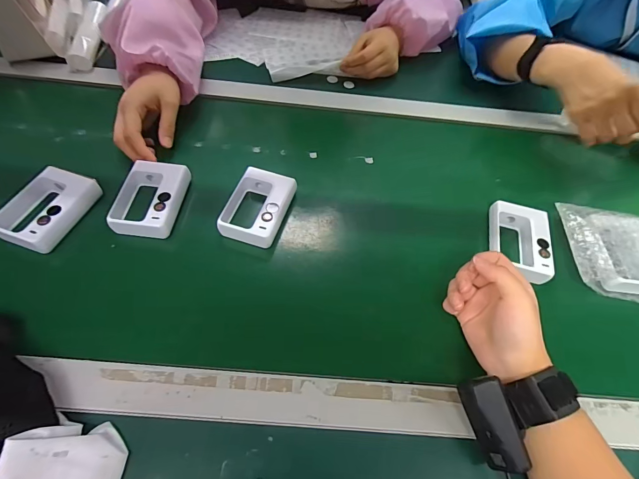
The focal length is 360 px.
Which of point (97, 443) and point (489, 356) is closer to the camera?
point (97, 443)

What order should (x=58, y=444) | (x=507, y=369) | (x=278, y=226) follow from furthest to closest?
(x=278, y=226) → (x=507, y=369) → (x=58, y=444)

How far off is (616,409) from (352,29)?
0.687 meters

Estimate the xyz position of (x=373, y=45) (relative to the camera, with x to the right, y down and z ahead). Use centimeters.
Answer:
(8.4, -30.2, 55.3)

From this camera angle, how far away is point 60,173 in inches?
16.01

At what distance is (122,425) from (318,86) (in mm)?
524

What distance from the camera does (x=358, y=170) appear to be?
491 millimetres

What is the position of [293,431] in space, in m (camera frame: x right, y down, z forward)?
(-0.022, 0.166, 0.308)

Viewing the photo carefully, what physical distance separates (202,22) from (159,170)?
0.309 metres

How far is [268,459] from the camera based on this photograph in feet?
0.955

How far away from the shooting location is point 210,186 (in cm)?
45.0

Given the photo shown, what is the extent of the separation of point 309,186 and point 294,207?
0.133 feet

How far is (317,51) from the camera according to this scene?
2.062 feet

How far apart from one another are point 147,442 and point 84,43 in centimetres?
58.0

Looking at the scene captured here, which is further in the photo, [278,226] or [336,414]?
[278,226]

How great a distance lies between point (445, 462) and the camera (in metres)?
0.312

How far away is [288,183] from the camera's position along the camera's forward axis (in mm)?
431

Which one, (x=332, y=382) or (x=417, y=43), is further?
(x=417, y=43)

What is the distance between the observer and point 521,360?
297mm

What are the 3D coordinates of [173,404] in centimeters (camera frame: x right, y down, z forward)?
(-12.6, 14.2, 30.5)

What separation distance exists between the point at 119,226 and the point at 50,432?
0.204 m

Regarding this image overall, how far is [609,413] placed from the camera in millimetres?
334

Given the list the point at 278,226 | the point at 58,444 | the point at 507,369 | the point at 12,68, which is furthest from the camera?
the point at 12,68
